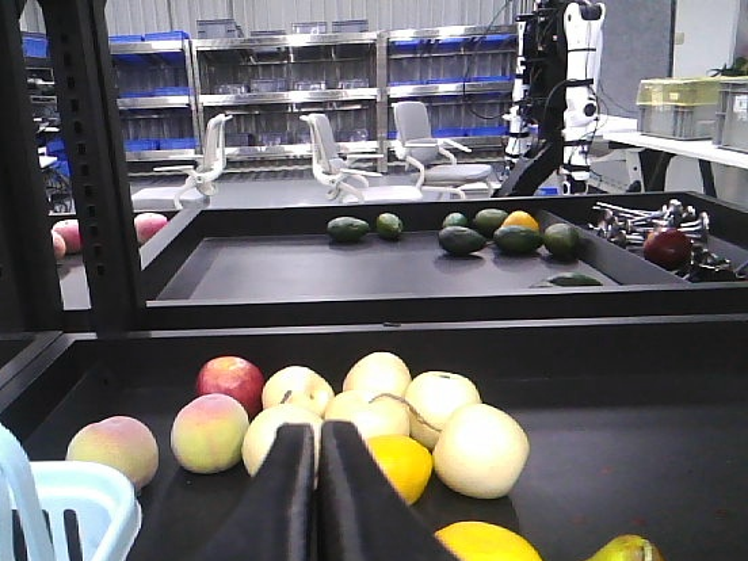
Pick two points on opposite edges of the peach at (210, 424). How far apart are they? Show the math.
Real span ~ 7.6 cm
Edge pixels: (199, 472), (217, 394)
Span in the image = sqrt((217 - 199)**2 + (472 - 394)**2) = 80 px
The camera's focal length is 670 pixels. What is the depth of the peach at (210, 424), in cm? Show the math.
Distance = focal length * real span / span in the image = 670 * 7.6 / 80 = 63.6 cm
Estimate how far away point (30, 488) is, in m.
0.263
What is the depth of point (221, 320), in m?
0.914
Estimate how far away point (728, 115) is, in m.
2.313
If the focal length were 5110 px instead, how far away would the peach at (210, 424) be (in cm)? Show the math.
Distance = focal length * real span / span in the image = 5110 * 7.6 / 80 = 485.4 cm
